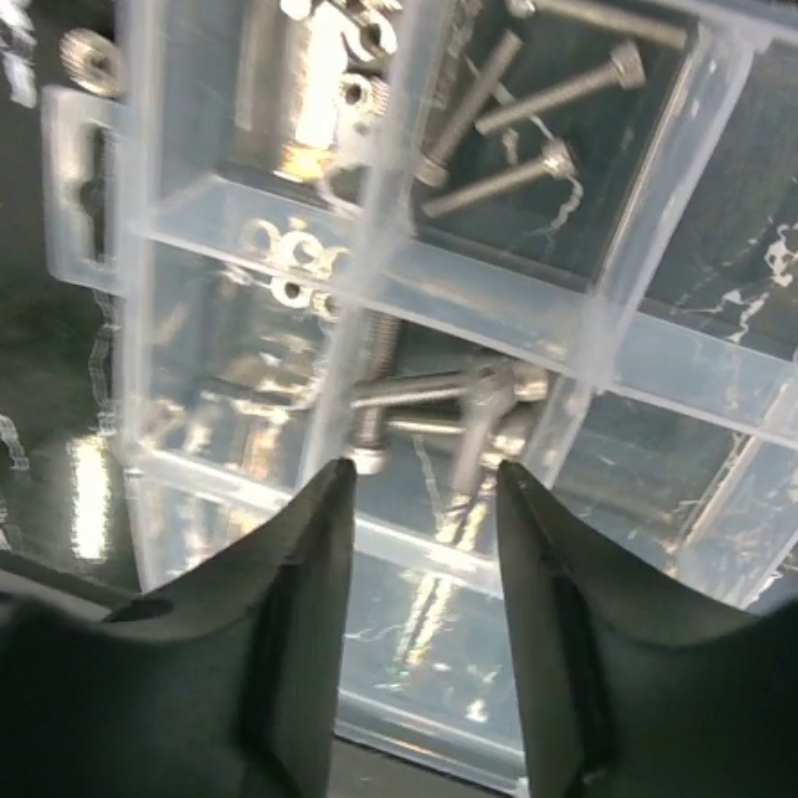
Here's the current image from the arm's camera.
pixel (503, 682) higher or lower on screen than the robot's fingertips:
lower
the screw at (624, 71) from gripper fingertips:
0.093 m
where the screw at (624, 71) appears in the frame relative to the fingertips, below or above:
above
